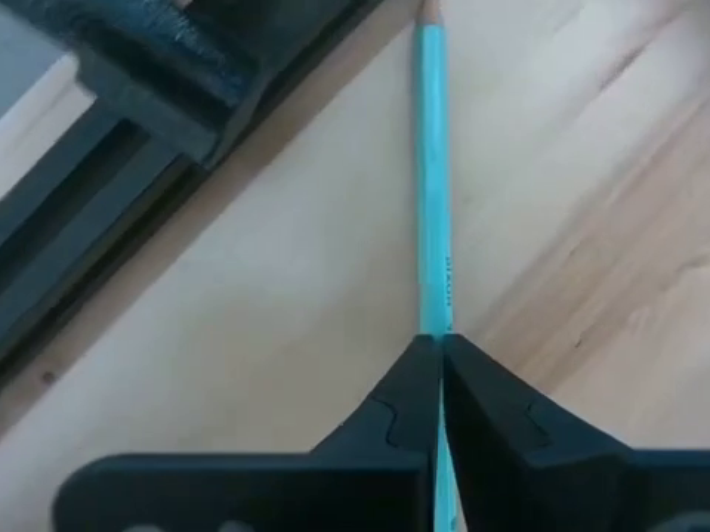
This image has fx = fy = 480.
Is point (616, 219) nearer than 26 cm to the camera or not? Write 1 for yes and 0 for no.
=> 1
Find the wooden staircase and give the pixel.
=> Not found.
Depth-wise, point (580, 256) or point (423, 433): which comes first?
=> point (423, 433)
At which pixel can you see a teal pencil, and how far away, in centimeters?
=> (432, 176), 10.5 cm
